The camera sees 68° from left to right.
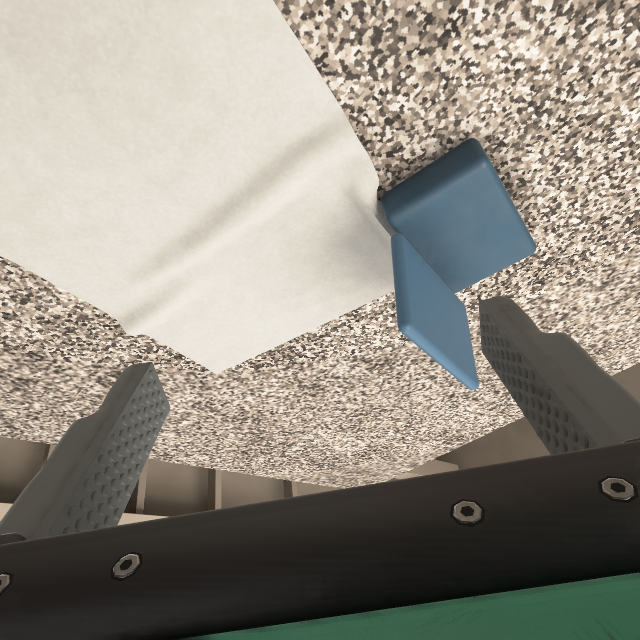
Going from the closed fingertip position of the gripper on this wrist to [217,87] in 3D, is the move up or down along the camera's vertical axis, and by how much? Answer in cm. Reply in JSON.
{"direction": "up", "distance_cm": 18.5}

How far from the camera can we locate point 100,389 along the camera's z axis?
2.184 ft

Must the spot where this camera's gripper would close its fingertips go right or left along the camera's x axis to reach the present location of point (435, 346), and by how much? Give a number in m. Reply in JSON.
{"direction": "right", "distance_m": 0.097}

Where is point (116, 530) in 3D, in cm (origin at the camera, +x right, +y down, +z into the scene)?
(-3.3, 3.4, 7.8)

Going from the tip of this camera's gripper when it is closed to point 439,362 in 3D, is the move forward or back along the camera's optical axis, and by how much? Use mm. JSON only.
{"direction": "forward", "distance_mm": 251}

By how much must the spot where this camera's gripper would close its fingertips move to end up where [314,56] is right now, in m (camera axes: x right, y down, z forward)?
(-0.003, -0.204, 0.183)

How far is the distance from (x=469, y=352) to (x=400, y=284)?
132mm

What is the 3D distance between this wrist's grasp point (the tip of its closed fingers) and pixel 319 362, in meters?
0.518

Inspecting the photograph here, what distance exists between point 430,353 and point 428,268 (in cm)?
9.0

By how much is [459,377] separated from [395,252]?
0.133 m

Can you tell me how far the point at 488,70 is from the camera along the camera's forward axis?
0.371 metres

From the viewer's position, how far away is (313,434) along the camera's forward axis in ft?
2.871

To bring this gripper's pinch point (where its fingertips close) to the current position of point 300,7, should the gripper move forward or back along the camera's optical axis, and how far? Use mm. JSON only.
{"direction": "forward", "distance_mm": 156}

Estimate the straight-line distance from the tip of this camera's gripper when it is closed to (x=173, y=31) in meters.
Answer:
0.278

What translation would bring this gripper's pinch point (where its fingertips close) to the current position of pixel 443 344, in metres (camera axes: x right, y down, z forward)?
(0.108, 0.009, 0.251)

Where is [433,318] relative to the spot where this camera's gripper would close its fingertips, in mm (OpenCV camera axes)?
(100, -14, 251)

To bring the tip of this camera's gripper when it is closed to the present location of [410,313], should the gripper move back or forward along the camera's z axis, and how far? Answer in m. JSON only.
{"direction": "forward", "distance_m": 0.211}

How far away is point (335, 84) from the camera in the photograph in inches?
14.38

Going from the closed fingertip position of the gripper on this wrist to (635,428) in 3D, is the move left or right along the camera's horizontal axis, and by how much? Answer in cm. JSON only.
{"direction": "right", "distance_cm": 6.2}

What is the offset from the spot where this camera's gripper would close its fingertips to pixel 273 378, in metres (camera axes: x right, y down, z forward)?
(-0.067, 0.073, 0.535)
